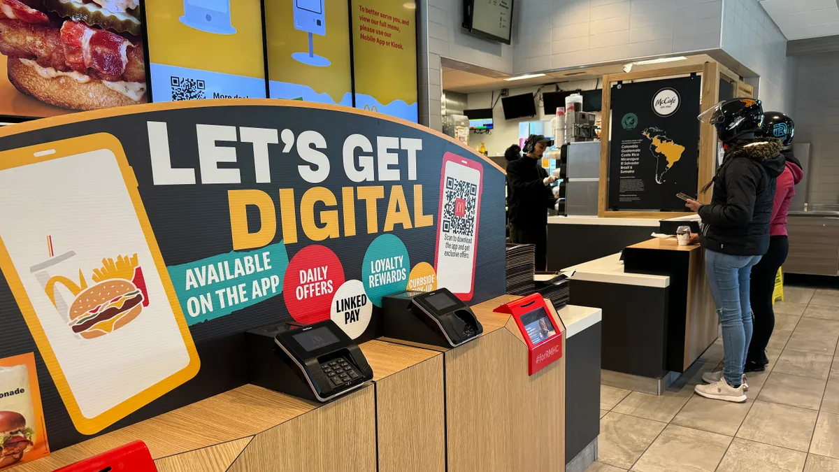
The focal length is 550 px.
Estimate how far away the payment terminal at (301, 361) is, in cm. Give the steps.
Endpoints: (248, 373), (370, 366)
Physical size ≈ 25.8 cm
Size in pixels = sqrt((370 - 248)^2 + (373 - 366)^2) = 122 px
Distance = focal length * physical size / size in pixels = 550 * 25.8 / 122 = 116.3 cm
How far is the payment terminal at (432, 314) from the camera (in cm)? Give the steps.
Endpoints: (381, 323), (481, 323)
Physical size ≈ 27.3 cm
Size in pixels = 481 - 381 = 100 px
Distance = focal length * physical size / size in pixels = 550 * 27.3 / 100 = 150.2 cm
